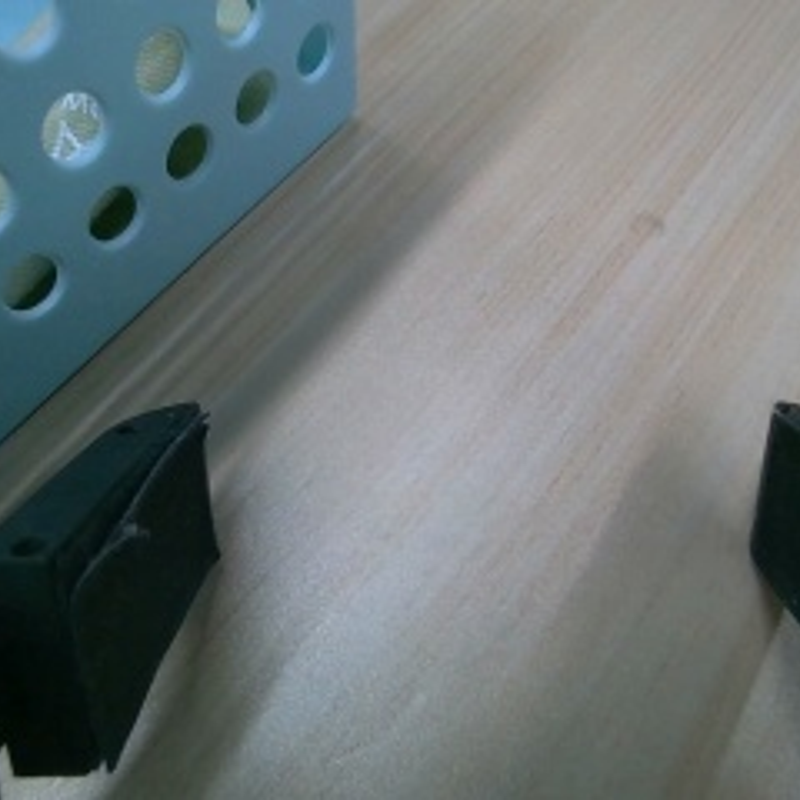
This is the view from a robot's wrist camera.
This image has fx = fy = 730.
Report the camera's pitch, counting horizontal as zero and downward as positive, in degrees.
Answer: 60 degrees
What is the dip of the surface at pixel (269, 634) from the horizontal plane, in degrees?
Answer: 0 degrees
